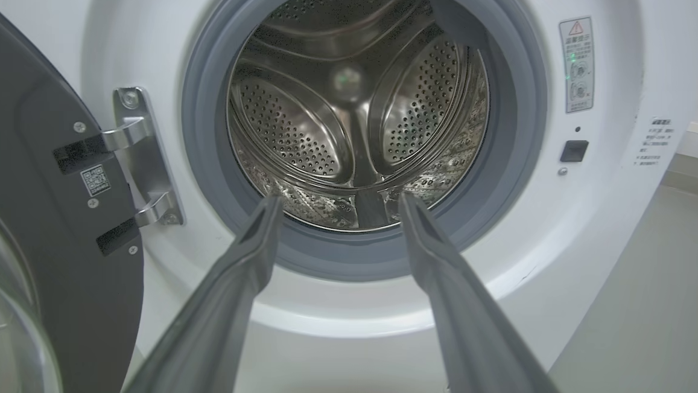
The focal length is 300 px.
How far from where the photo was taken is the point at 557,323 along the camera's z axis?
1.349 feet

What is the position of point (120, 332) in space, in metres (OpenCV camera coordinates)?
(-0.208, 0.125, 0.267)

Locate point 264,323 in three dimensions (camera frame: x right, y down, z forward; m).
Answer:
(-0.109, 0.165, 0.387)

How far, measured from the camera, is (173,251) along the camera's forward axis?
0.340 m

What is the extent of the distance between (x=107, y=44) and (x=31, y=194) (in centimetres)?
12.9

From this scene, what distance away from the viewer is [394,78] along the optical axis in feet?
2.067

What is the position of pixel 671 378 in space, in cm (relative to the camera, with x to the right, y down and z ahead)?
(63.7, 36.0, 55.7)

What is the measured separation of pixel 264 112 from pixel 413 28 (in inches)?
14.10

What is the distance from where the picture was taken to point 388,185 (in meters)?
0.745

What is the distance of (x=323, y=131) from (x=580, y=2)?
0.517 m

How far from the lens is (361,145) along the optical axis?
0.708 m

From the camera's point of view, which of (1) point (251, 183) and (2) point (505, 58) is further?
(1) point (251, 183)

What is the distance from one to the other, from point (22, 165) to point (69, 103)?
51 millimetres

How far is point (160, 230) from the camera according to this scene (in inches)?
12.73

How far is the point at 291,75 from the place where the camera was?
0.605 metres

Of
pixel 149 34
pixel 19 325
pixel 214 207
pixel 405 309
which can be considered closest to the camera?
pixel 19 325

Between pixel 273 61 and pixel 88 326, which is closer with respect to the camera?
pixel 88 326

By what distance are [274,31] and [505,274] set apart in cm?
56.3

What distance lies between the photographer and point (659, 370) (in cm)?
57.4

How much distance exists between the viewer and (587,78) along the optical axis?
0.846ft

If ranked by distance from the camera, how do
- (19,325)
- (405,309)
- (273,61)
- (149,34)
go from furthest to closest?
(273,61), (405,309), (149,34), (19,325)

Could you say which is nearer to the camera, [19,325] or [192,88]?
[19,325]

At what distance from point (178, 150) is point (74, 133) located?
85 millimetres
